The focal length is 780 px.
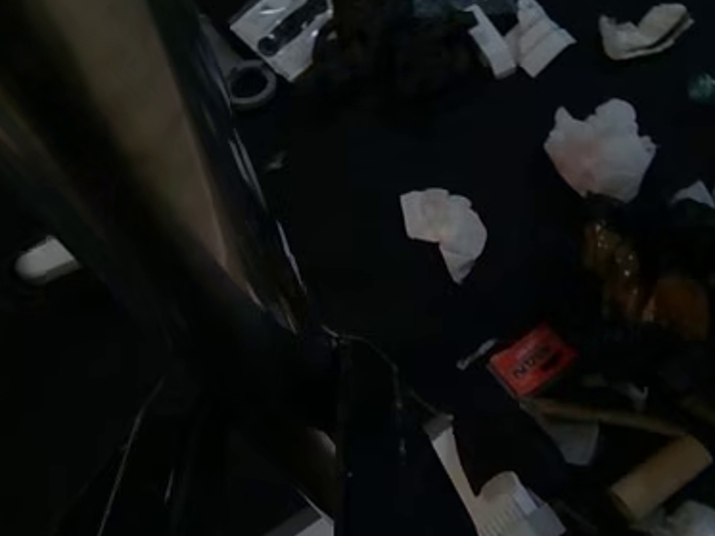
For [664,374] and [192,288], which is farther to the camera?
[664,374]

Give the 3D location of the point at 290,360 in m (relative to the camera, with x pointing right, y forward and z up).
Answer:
(-0.007, 0.083, -0.010)

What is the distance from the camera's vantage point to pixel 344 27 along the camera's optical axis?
70.3cm

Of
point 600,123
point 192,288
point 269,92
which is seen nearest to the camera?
point 192,288

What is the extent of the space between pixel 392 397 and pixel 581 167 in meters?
0.596

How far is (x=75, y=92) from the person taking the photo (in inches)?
2.37

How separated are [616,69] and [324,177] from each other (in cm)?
28.8

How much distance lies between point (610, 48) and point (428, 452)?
27.93 inches

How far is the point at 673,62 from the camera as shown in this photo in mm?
717

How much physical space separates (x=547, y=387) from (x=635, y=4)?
0.387m

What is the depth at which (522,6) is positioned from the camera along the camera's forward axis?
734 millimetres

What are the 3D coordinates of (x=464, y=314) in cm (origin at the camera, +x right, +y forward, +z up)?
(8.9, 64.2, -3.9)

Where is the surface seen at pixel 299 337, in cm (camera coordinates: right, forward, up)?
(-0.6, 8.2, -0.7)

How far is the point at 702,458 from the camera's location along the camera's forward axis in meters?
0.582

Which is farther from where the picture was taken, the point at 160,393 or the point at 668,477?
the point at 668,477

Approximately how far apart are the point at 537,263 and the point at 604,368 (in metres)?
0.111

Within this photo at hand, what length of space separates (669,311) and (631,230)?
0.068 meters

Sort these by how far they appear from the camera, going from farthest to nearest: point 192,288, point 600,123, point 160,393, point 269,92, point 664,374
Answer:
point 269,92 → point 600,123 → point 664,374 → point 160,393 → point 192,288

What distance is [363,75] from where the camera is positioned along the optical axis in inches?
27.49

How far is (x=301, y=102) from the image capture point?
0.715 meters

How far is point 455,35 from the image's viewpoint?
2.269ft

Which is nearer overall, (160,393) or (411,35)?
(160,393)

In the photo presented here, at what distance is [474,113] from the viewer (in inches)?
27.74
